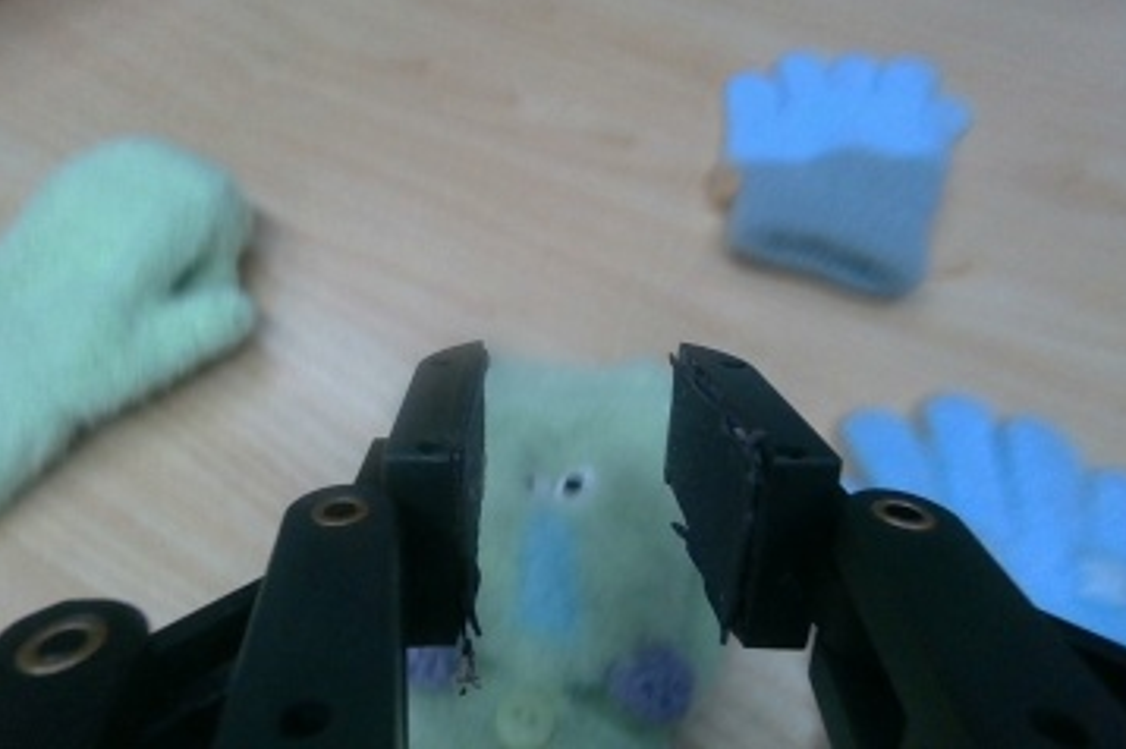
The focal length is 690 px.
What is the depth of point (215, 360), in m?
0.193
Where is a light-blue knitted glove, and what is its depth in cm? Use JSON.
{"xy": [844, 127], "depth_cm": 24.0}
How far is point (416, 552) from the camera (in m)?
0.077
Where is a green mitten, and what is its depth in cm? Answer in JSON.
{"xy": [99, 300], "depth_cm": 17.6}
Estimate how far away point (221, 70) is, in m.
0.270
